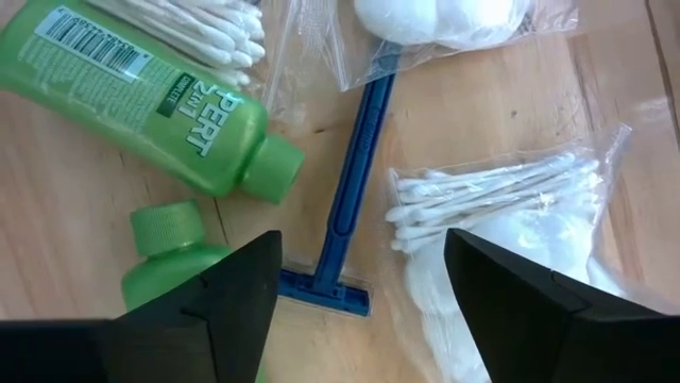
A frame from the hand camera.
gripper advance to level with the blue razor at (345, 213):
1 inch
